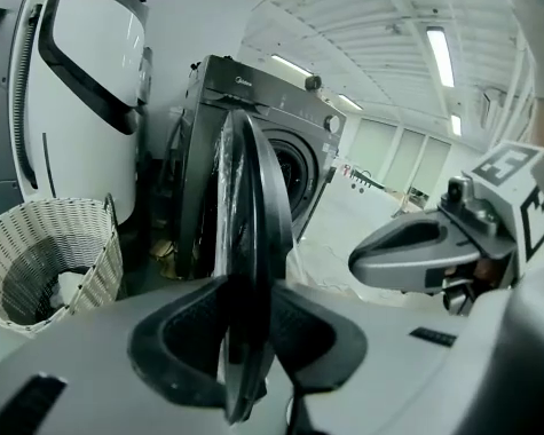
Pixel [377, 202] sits 329 centimetres from the camera.
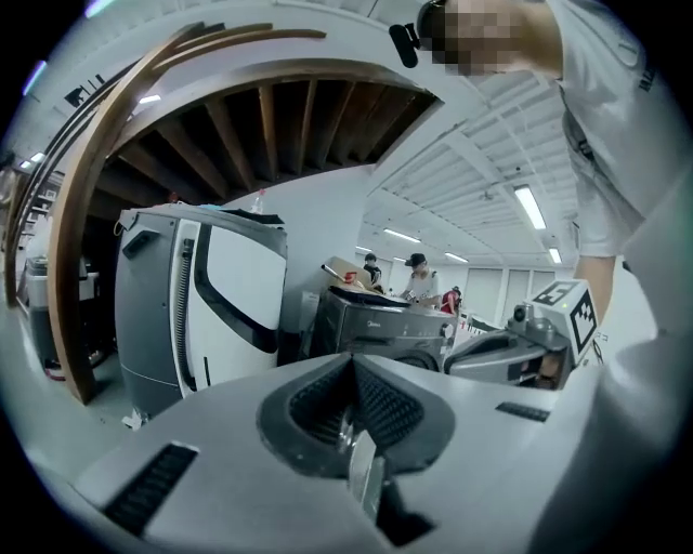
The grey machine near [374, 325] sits 53 centimetres from the camera.
